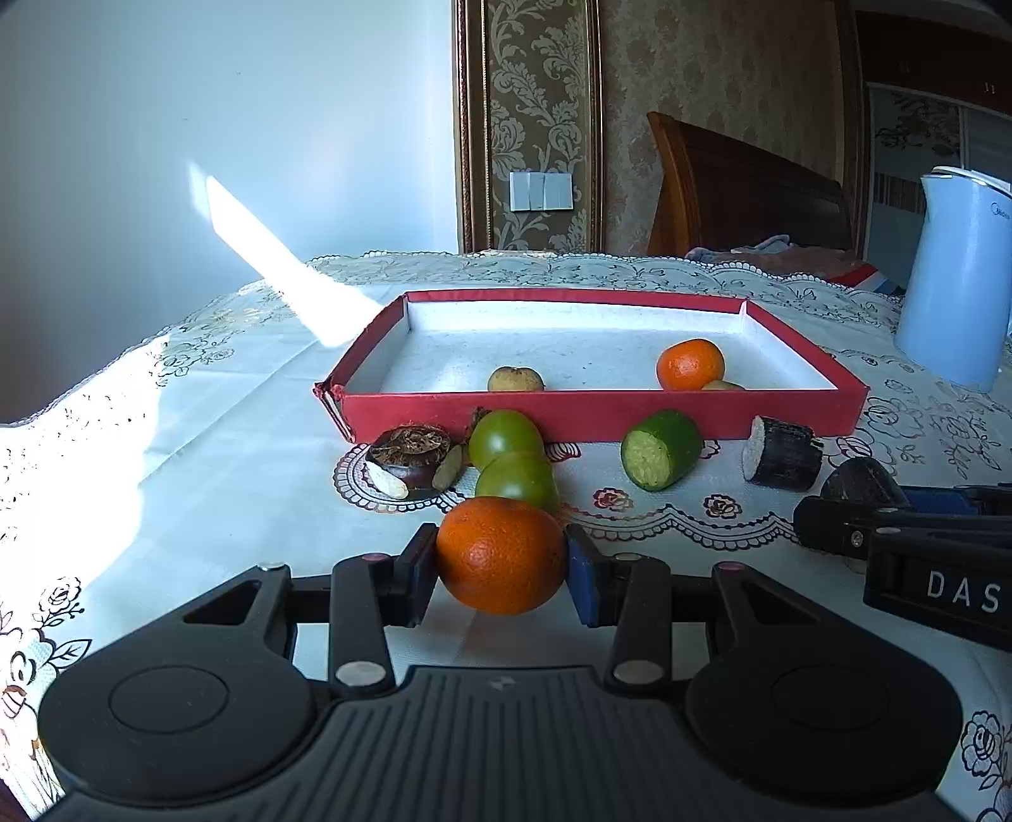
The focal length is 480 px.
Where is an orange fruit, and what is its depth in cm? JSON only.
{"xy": [500, 552], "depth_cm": 12.5}
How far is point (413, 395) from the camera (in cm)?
22.2
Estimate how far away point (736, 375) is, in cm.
31.7
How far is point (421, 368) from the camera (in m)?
0.33
